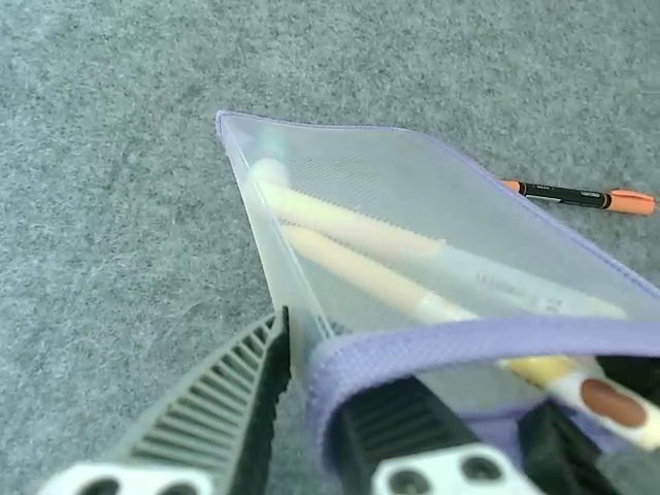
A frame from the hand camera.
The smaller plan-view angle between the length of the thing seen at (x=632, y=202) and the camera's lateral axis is 5 deg.
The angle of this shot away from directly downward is 17 deg.
